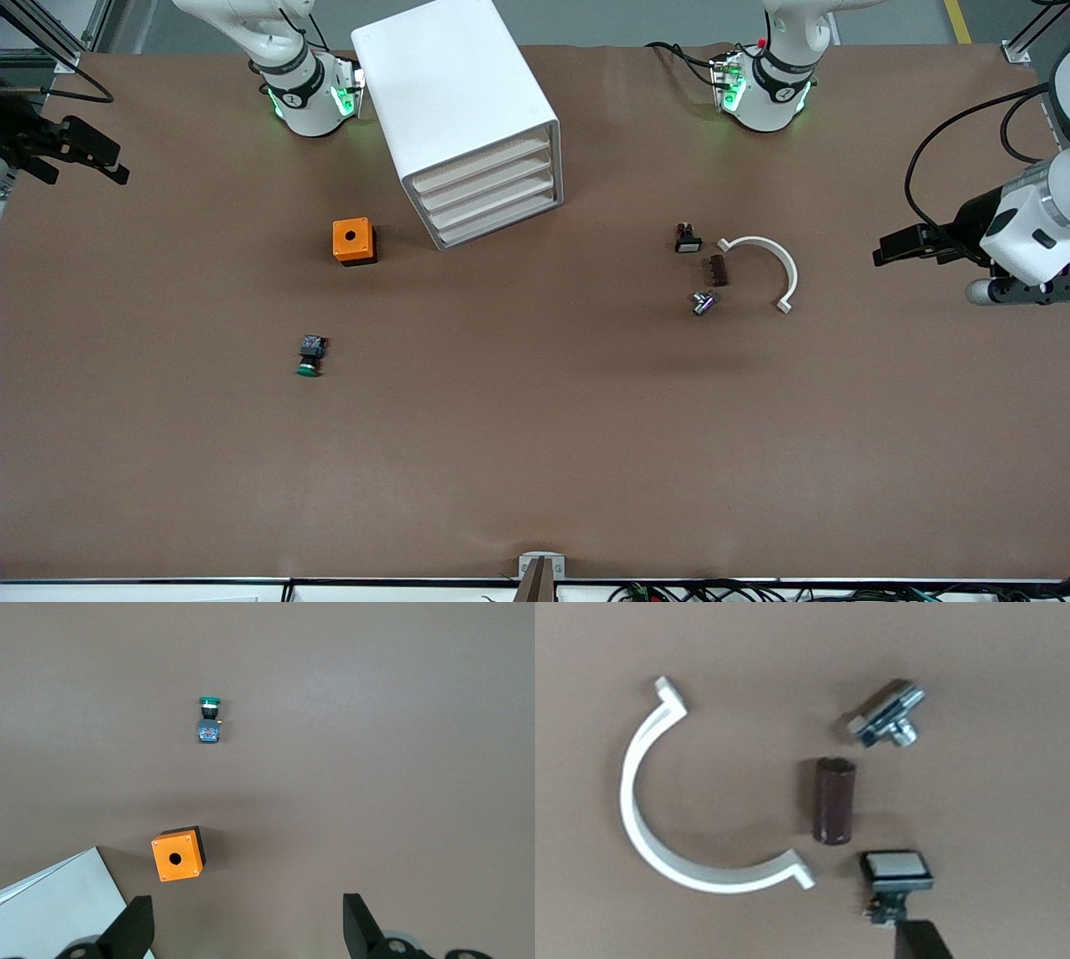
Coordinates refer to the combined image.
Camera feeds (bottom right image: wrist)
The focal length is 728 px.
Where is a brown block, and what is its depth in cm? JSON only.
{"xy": [831, 798], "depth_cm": 53.4}
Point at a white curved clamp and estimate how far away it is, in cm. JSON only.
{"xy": [657, 849], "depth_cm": 54.9}
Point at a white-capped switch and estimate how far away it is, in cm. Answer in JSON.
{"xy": [897, 875], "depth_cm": 55.7}
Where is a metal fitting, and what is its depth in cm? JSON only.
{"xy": [889, 717], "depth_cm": 52.7}
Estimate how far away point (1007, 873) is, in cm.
60.0
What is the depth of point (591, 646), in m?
0.51
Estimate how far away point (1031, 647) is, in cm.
54.3
